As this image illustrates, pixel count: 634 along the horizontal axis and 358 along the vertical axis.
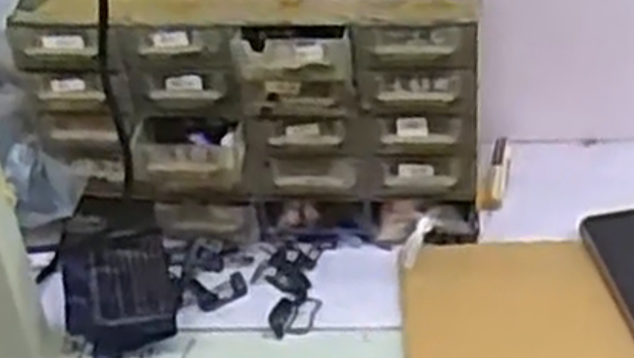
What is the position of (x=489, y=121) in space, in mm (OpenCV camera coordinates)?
(161, -54, 1076)

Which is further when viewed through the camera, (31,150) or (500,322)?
(31,150)

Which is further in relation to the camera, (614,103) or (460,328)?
(614,103)

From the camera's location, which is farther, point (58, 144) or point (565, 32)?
point (565, 32)

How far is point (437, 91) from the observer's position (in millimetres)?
844

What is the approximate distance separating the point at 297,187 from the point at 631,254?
0.268 m

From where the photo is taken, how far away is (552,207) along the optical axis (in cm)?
97.0

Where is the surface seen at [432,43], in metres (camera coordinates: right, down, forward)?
(0.083, -0.097, 0.823)

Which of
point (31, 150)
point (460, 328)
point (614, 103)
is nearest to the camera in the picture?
point (460, 328)

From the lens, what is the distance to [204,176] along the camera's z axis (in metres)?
0.884

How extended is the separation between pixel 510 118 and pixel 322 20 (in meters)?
0.303

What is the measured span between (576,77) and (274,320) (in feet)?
1.226

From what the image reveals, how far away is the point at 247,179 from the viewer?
2.977ft

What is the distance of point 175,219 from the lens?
0.940m

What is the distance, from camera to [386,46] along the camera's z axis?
82.9cm

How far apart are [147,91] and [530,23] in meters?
0.362

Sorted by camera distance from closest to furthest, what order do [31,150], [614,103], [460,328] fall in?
1. [460,328]
2. [31,150]
3. [614,103]

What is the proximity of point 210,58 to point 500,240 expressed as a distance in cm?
28.7

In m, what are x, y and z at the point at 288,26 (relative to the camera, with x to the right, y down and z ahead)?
(-0.021, -0.111, 0.841)

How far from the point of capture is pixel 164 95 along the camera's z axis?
2.887 feet

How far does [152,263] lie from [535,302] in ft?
0.984

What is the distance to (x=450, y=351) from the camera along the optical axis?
83.4 cm

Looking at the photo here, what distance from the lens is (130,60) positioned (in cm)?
86.4
